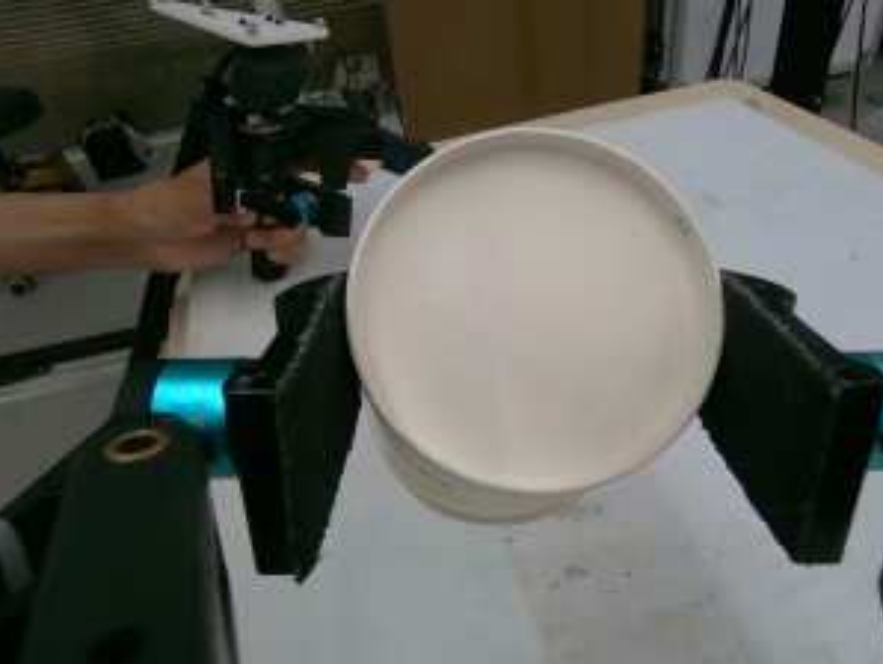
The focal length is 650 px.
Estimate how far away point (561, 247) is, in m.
0.10
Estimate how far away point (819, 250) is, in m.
0.41
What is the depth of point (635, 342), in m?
0.10
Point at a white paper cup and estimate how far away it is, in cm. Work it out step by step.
Pixel: (534, 286)
Endpoints: (367, 396), (698, 230)
Size in the image = sqrt((698 - 367)**2 + (396 - 230)**2) = 370 px
True size ~ 5.5 cm
Depth = focal length * true size / size in the image = 650 * 5.5 / 370 = 9.7 cm
